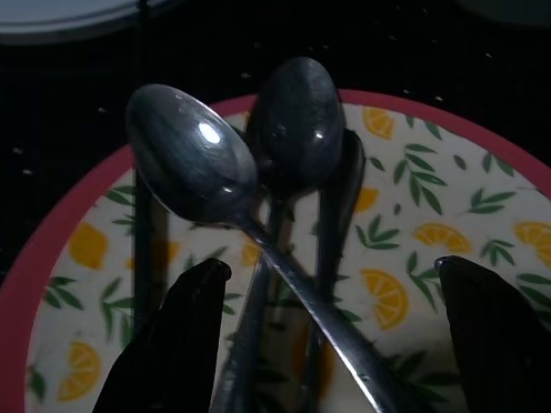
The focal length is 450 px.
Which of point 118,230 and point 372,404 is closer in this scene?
point 372,404

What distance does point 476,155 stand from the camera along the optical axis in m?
0.184

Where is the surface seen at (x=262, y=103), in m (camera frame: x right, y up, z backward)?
(-0.005, 0.044, -0.195)

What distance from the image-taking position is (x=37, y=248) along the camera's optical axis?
0.556 ft

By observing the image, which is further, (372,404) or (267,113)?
(267,113)

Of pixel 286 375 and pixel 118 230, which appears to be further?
pixel 118 230

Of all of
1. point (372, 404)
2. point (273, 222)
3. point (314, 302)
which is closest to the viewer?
point (372, 404)

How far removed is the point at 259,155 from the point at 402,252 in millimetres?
68

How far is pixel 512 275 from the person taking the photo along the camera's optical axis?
157 mm

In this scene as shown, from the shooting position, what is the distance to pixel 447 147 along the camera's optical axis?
190mm

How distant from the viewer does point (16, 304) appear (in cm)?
15.5

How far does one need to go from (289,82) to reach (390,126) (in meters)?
0.049

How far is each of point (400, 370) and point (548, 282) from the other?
62 mm

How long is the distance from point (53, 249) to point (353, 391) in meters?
0.118

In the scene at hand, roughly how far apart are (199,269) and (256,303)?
0.055 metres

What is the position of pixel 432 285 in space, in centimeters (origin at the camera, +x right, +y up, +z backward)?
(5.7, -2.9, -16.0)

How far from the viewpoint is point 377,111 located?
205 millimetres

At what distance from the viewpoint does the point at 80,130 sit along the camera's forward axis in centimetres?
23.3

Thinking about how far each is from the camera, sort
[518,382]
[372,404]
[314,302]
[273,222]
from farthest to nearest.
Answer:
[273,222] > [314,302] > [372,404] > [518,382]

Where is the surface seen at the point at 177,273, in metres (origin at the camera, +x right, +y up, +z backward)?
(-0.035, -0.024, -0.163)

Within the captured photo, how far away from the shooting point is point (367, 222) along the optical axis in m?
0.177

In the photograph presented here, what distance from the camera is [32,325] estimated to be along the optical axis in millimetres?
150

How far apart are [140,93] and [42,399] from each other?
0.112m
